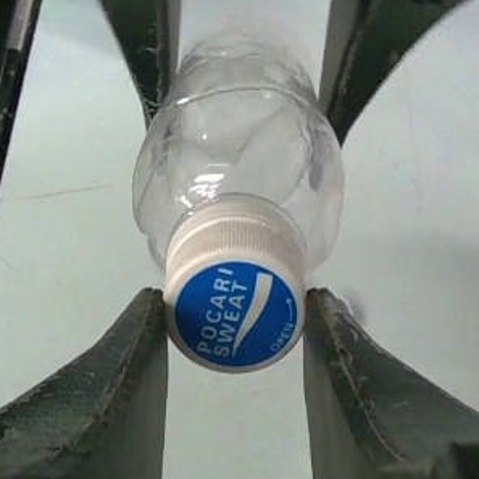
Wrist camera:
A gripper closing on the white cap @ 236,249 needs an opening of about 26 mm.
